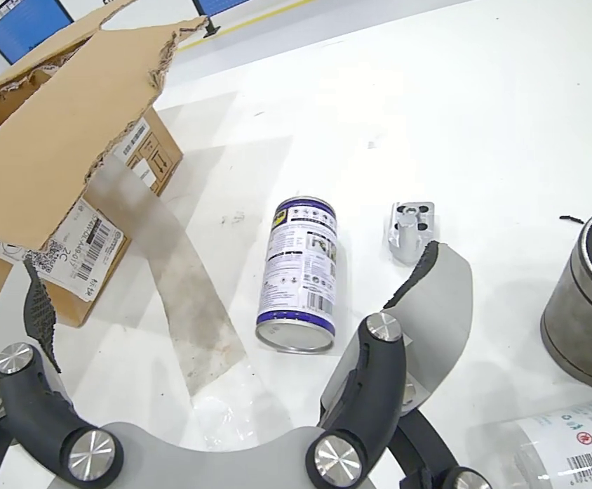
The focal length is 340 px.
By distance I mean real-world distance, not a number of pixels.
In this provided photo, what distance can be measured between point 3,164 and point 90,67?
113mm

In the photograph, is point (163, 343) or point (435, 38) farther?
point (435, 38)

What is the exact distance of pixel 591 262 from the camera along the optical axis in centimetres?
13.2

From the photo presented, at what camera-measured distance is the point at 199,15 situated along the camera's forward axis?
2744 mm

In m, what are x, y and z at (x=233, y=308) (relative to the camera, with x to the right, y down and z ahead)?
(-0.049, 0.048, 0.250)

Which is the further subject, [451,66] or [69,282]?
[451,66]

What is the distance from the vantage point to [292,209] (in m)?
0.233

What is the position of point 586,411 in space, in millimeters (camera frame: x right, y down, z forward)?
(107, 62, 140)

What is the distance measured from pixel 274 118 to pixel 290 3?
9.106 feet

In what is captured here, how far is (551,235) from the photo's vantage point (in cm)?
21.5

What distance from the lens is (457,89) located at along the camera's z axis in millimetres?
313

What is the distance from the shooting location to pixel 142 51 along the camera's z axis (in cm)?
24.0

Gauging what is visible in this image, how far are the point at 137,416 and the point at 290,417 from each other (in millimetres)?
110

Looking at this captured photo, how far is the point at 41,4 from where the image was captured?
2.813 meters

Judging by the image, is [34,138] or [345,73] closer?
[34,138]

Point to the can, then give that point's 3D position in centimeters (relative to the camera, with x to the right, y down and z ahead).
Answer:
[303, 272], at (0.2, 1.7, 20.2)

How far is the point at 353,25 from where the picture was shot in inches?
77.63

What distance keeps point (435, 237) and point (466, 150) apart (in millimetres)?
83
